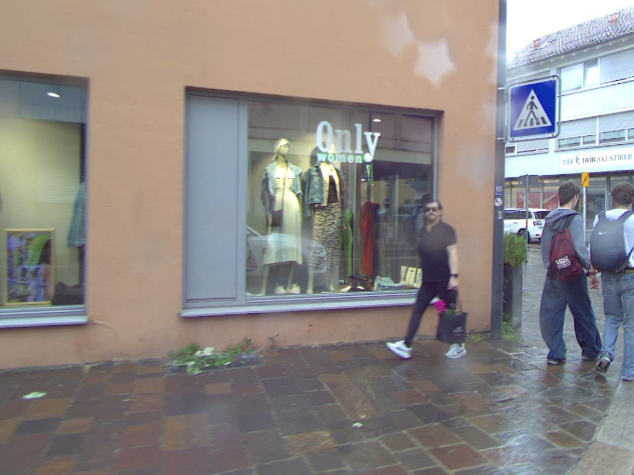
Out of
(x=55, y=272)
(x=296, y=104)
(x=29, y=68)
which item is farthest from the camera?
(x=296, y=104)

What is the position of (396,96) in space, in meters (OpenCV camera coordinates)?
(0.93, -1.57, 5.89)

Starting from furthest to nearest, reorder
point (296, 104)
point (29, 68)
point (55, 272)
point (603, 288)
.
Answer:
point (296, 104) > point (55, 272) > point (29, 68) > point (603, 288)

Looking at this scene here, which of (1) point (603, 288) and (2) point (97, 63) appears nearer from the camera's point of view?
(1) point (603, 288)

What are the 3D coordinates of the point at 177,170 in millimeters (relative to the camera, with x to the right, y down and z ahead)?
(-1398, -650, 5347)

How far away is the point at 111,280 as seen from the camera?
17.1ft

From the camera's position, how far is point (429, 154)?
20.8 ft

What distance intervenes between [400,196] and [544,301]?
2.60m

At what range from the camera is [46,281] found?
18.3ft

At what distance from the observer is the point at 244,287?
6072mm

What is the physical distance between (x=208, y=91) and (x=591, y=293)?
431 centimetres

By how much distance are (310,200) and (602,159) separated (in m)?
21.7

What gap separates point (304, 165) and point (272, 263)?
4.11 feet

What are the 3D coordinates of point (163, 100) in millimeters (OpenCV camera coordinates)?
(-1496, -1300, 5200)

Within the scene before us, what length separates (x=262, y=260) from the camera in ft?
20.3

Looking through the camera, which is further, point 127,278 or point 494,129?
point 494,129

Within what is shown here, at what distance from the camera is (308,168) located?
21.2ft

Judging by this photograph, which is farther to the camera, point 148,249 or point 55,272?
point 55,272

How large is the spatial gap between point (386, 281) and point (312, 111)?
2.24 meters

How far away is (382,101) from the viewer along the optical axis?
6008 millimetres

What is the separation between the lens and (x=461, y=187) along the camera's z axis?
629 centimetres

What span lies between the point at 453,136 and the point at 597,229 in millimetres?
2229

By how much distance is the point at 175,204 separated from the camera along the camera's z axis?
212 inches
